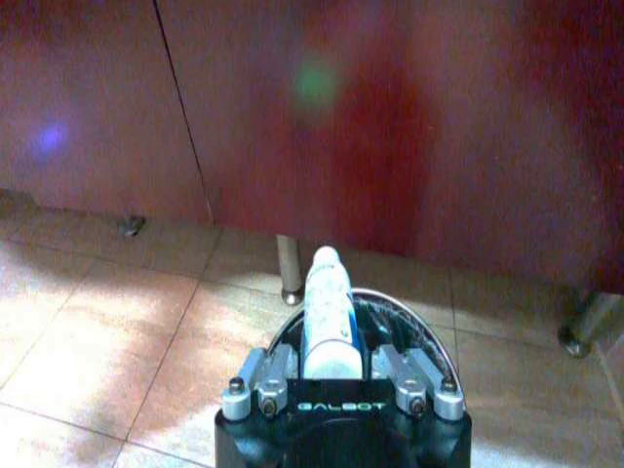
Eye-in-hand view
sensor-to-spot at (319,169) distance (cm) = 48.5
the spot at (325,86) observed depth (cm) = 41.6
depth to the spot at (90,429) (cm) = 61.4
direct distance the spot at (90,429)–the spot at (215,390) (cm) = 24.3
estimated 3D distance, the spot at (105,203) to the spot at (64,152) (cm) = 9.5
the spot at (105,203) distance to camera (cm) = 64.3
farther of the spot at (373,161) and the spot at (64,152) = spot at (64,152)
